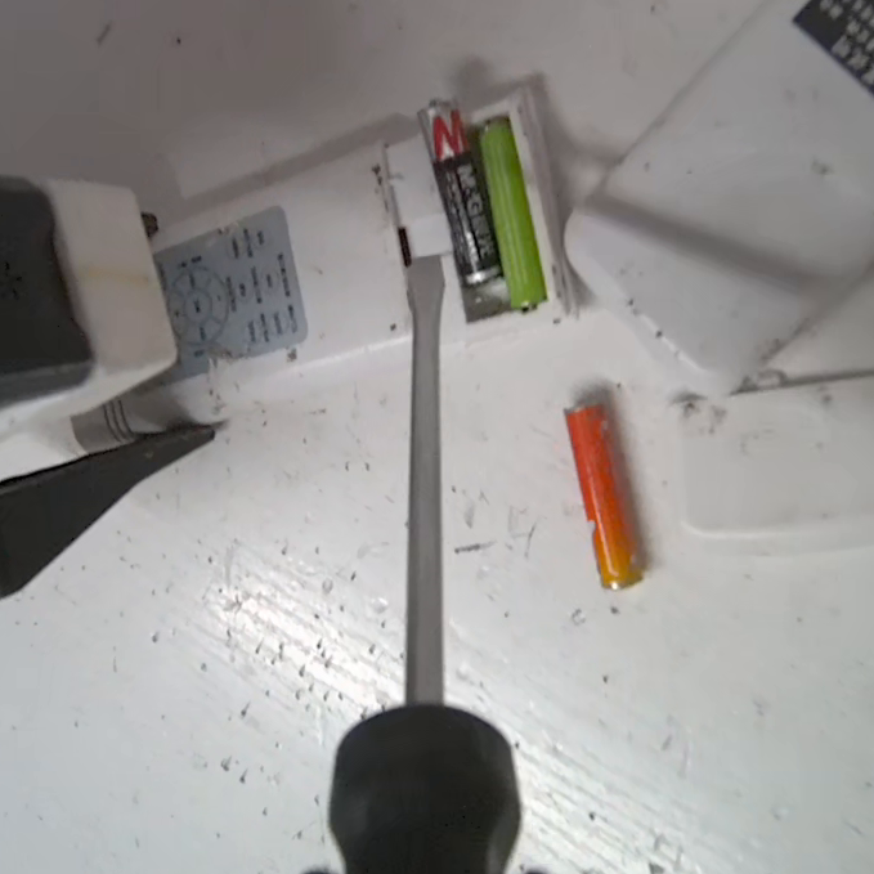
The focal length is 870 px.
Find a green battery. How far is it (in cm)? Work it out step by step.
Pixel: (501, 160)
Edges: (494, 120), (529, 308)
Apparent span = √((529 − 494)² + (308 − 120)²) = 191 px
Physical span ≈ 4.3 cm
Distance from the camera = focal length × physical span / apparent span = 870 × 4.3 / 191 = 19.6 cm
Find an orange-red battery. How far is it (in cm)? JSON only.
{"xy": [587, 422], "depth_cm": 20.9}
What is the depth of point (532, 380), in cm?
22.3
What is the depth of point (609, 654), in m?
0.22
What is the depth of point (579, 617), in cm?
21.9
